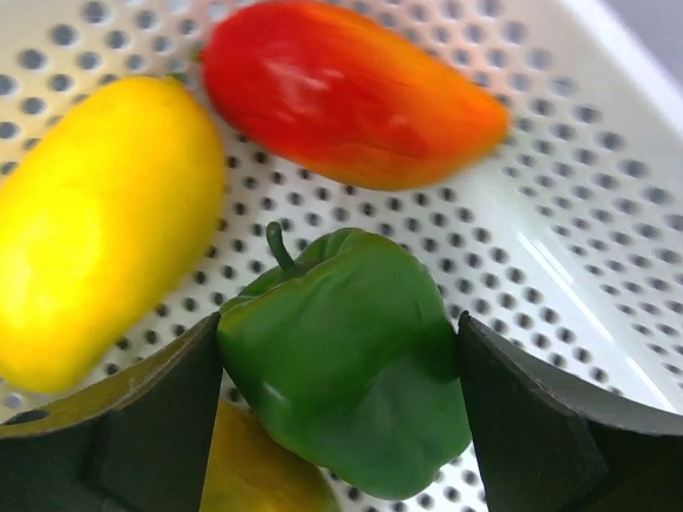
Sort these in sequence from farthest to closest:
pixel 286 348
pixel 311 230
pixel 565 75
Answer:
pixel 311 230 > pixel 565 75 > pixel 286 348

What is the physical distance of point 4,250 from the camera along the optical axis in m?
0.143

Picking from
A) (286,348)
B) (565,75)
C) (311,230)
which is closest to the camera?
(286,348)

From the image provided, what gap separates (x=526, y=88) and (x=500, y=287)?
87mm

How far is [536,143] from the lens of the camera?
0.174 meters

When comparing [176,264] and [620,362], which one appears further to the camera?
[620,362]

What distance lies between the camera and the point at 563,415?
0.246 feet

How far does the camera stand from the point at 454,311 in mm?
206

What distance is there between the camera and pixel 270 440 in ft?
0.512

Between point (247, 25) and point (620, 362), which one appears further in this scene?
point (620, 362)

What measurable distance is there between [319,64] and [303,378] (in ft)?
0.330

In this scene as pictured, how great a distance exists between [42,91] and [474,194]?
0.169 meters

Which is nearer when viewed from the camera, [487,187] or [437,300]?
[437,300]

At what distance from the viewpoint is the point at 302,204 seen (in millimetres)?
205

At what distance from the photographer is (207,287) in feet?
0.656

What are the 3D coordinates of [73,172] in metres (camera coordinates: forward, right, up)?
(0.144, -0.084, 0.026)

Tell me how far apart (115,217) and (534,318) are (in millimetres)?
176

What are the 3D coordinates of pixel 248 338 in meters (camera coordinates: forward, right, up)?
(0.124, -0.025, -0.022)

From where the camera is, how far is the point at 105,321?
153 mm

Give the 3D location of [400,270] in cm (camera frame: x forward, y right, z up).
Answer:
(13.5, 1.8, -0.4)

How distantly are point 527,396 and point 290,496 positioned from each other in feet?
0.303

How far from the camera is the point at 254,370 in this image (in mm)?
123
